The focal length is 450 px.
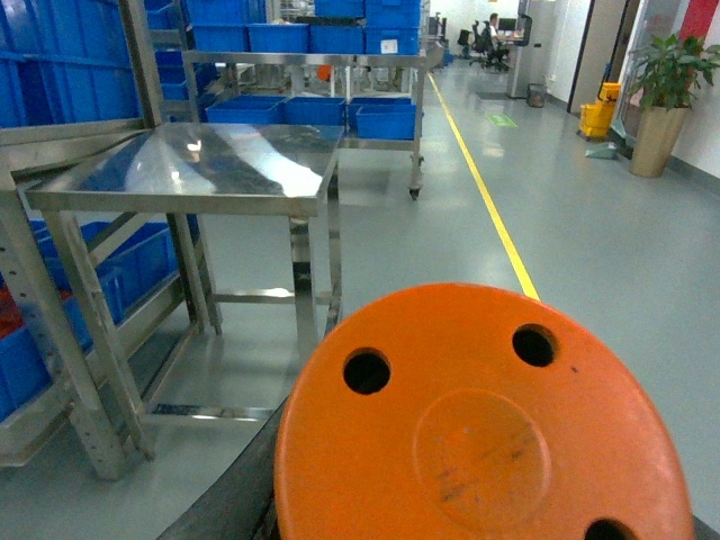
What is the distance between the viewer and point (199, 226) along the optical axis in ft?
4.943

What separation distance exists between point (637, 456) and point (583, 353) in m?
0.017

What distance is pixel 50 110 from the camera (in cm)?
104.7

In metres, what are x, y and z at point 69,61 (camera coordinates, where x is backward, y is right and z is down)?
(-1.057, -0.700, -0.515)

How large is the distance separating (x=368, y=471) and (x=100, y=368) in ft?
4.225

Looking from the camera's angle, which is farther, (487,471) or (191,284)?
(191,284)

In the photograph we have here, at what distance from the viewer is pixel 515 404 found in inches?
2.87

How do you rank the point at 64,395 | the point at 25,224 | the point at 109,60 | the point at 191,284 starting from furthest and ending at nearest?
the point at 191,284
the point at 109,60
the point at 64,395
the point at 25,224

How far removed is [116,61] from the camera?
48.16 inches

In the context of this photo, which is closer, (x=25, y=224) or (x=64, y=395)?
(x=25, y=224)

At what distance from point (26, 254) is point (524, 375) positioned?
1.012 meters

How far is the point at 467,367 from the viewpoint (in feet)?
0.253

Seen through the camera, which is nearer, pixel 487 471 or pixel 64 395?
pixel 487 471

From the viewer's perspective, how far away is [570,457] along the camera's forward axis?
2.67 inches

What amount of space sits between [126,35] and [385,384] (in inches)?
57.14

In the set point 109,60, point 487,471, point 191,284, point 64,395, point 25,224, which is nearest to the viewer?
point 487,471

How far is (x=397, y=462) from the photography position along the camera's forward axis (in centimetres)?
6.9

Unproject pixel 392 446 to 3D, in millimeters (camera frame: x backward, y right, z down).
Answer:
(-70, 4, 26)

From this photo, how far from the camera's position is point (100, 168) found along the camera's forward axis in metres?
0.959

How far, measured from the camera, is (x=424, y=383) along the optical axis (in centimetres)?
7.6

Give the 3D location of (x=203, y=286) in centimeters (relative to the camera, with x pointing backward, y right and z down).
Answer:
(-161.5, -58.8, 2.2)

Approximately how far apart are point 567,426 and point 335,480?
0.037 metres

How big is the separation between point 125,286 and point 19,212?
56.9 cm
